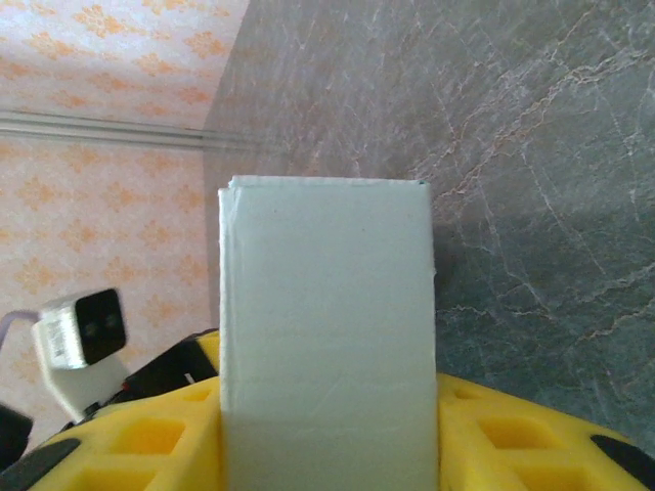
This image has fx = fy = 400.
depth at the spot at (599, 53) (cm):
11.7
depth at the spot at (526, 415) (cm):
7.1
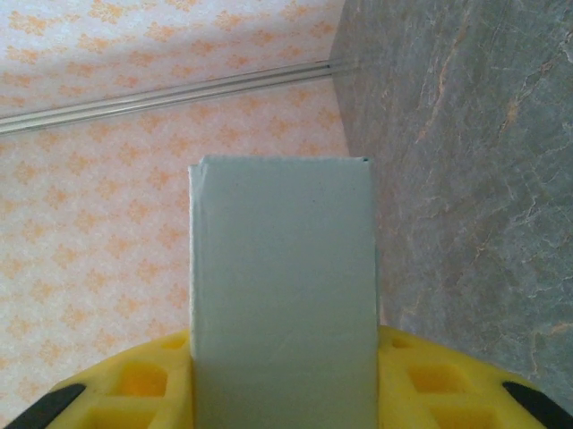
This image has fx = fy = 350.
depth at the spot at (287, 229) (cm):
7.7
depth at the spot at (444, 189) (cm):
41.9
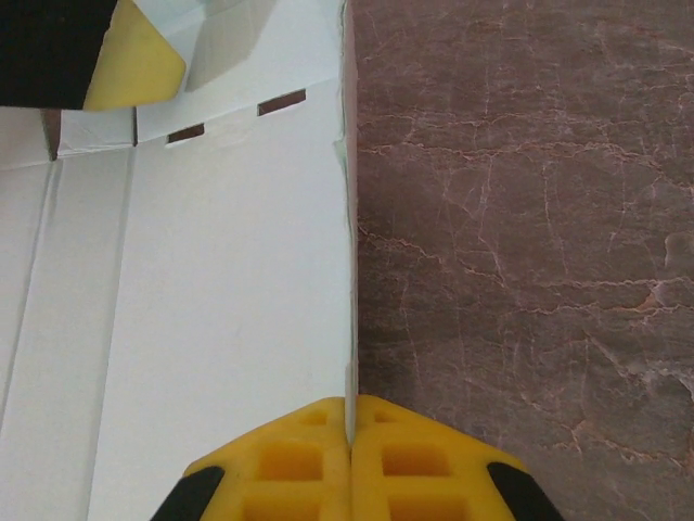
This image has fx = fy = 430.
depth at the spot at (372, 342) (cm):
15.8
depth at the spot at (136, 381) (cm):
12.4
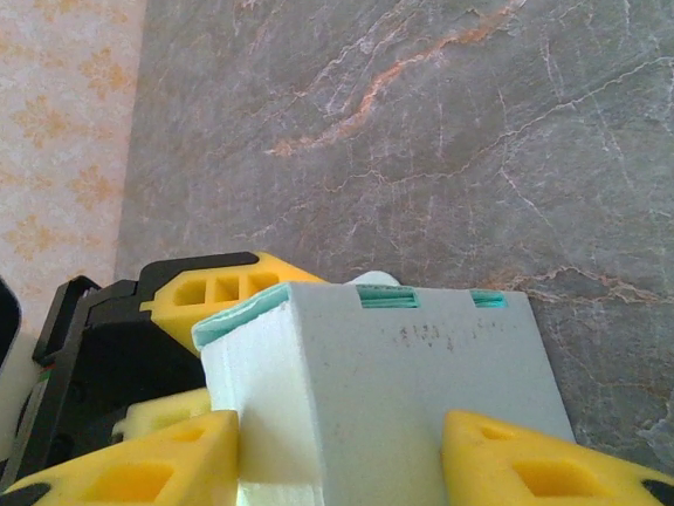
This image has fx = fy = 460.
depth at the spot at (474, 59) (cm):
17.5
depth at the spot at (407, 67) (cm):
20.2
